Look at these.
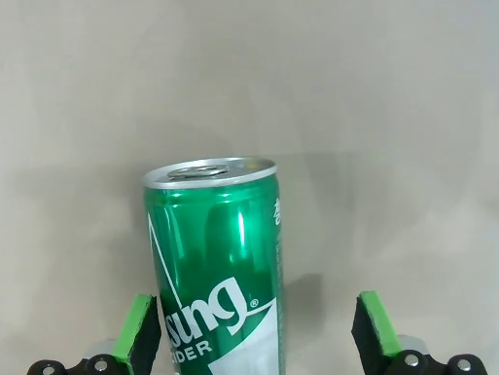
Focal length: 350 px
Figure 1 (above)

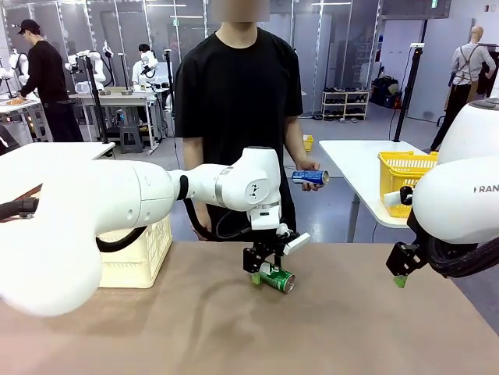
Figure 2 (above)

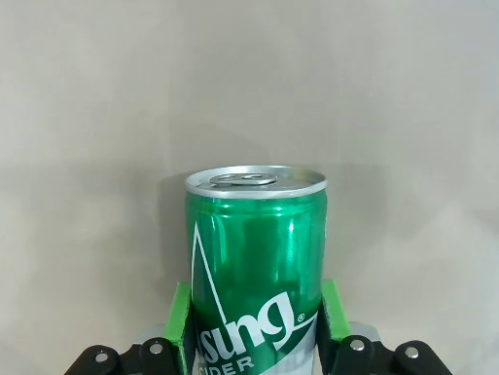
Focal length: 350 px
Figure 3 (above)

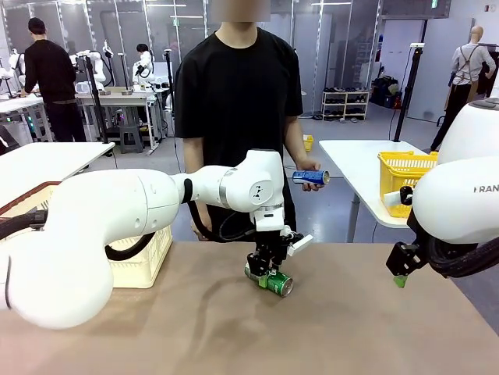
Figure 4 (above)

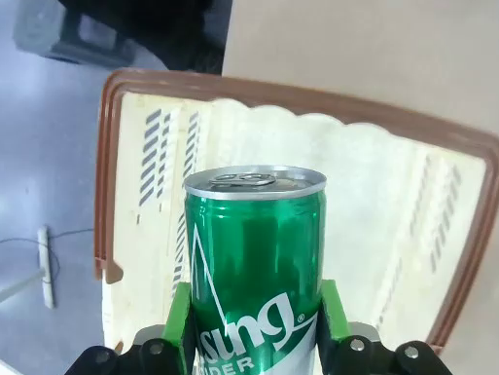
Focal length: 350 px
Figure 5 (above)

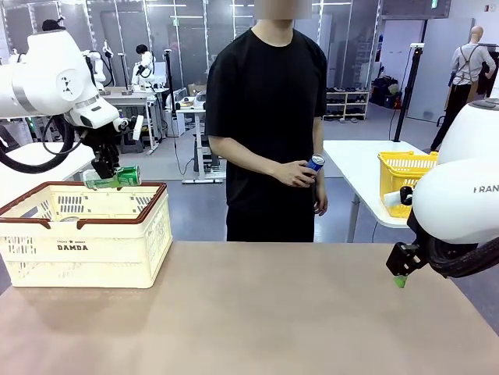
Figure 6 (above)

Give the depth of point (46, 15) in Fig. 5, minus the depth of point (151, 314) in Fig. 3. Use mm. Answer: 767 mm
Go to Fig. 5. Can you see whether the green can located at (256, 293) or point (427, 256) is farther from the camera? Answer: point (427, 256)
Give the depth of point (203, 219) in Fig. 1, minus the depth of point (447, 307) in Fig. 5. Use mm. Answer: -72 mm
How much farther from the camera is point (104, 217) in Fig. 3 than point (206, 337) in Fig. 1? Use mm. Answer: 32 mm
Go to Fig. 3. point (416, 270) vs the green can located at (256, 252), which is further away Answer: point (416, 270)
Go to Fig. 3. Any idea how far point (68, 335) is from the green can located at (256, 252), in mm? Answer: approx. 135 mm
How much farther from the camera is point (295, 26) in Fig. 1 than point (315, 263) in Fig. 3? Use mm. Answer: 26 mm
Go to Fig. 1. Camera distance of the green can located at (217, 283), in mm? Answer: approx. 115 mm
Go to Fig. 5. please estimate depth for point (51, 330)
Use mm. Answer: approx. 1654 mm
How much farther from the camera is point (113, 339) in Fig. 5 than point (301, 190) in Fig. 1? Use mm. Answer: 103 mm
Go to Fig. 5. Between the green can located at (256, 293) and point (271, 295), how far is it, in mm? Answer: approx. 5 mm
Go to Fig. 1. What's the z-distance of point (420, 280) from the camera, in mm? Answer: approx. 170 mm
